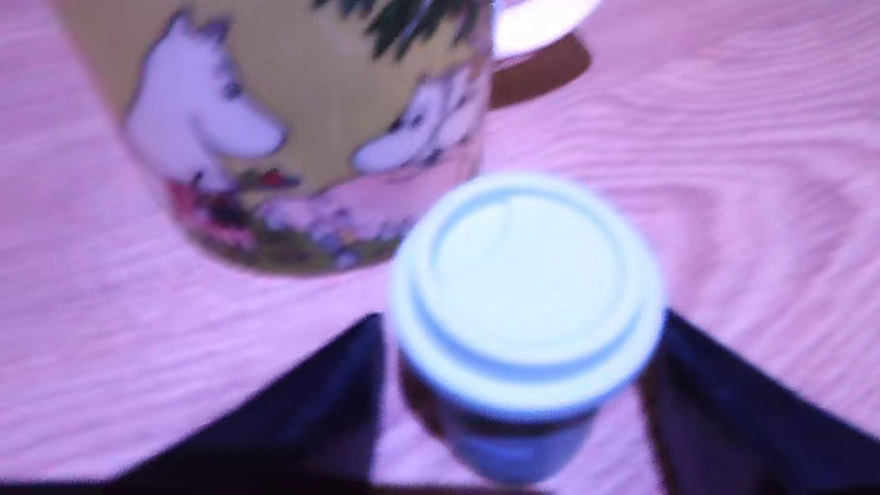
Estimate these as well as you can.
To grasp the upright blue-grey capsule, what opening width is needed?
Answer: Something like 3.3 centimeters.
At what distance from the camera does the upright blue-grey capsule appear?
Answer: 9.6 centimeters from the camera.
